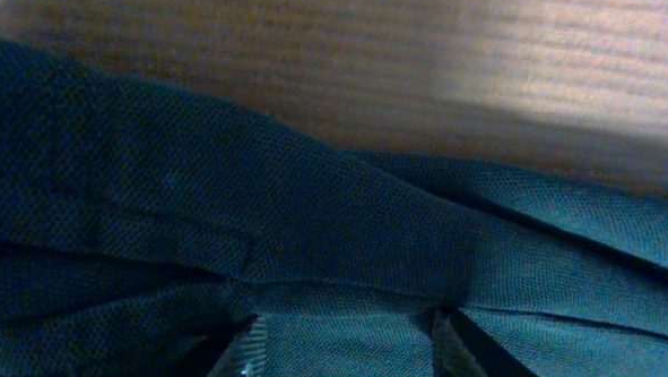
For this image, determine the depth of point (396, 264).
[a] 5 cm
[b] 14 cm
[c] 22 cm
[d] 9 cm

d

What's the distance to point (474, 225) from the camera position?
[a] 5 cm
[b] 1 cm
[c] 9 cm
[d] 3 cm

c

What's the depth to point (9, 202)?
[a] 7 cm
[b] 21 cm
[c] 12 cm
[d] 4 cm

a

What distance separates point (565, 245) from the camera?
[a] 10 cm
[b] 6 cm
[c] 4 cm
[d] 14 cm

a

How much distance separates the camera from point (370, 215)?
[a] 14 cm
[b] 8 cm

b

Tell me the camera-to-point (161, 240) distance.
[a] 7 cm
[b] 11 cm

a

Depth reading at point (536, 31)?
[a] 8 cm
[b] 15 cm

a

